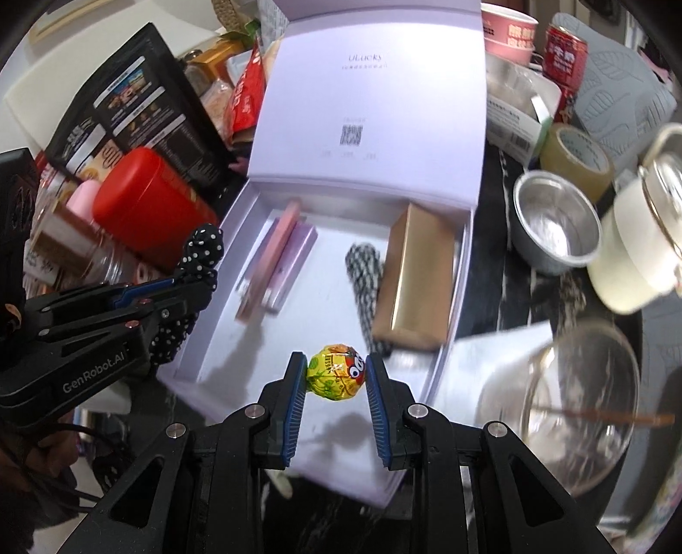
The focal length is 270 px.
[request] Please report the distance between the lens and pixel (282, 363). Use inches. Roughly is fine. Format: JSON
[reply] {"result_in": 9}
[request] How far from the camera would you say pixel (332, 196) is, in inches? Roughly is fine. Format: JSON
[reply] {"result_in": 9}
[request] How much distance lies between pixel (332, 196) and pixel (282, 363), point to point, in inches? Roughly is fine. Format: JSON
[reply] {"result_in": 6}
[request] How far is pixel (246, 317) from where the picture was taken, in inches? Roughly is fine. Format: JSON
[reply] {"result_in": 9}
